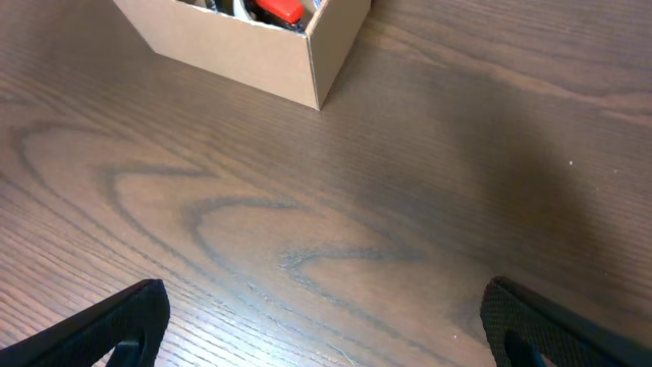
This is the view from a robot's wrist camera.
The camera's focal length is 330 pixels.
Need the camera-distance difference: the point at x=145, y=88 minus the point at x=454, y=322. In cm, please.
about 8.2 cm
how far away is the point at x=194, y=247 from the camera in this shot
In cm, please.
about 28.1 cm
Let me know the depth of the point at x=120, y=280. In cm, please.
about 27.6 cm
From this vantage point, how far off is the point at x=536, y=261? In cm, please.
about 26.1 cm
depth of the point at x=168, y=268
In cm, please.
about 27.6 cm
